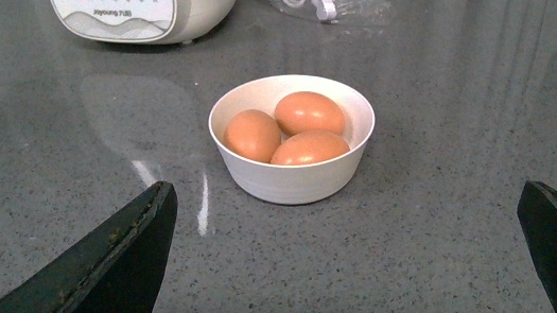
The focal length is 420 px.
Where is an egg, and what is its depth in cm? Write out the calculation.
Pixel: (310, 146)
Opposite edges: (275, 151), (346, 142)
Span in the image = sqrt((346 - 275)**2 + (151 - 142)**2) = 72 px
Actual span ~ 4.9 cm
Distance from the camera = focal length * actual span / span in the image = 420 * 4.9 / 72 = 28.6 cm
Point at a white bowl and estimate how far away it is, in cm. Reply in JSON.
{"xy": [270, 183], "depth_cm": 26.9}
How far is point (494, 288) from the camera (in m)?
0.233
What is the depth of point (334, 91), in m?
0.339
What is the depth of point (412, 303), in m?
0.225
